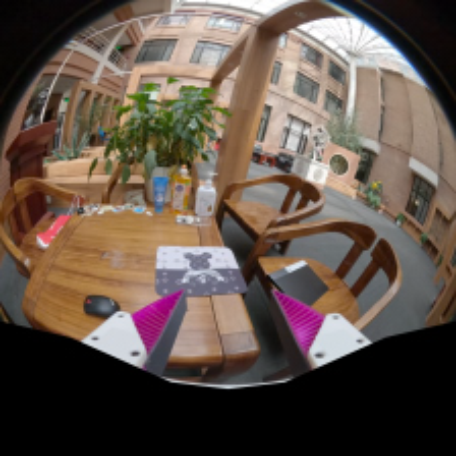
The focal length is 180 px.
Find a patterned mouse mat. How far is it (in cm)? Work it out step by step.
Position in the image: (198, 269)
Edge pixels: (155, 271), (239, 271)
Apparent span = 239 − 155 = 84 px
Physical span ≈ 24.9 cm
Distance from the camera = focal length × physical span / apparent span = 180 × 24.9 / 84 = 53.4 cm
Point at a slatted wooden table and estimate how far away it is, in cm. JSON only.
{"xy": [123, 255], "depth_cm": 47.7}
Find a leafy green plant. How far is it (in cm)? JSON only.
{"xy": [174, 127], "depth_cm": 89.4}
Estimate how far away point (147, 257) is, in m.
0.50
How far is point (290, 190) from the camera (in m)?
1.53
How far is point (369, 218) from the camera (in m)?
4.11
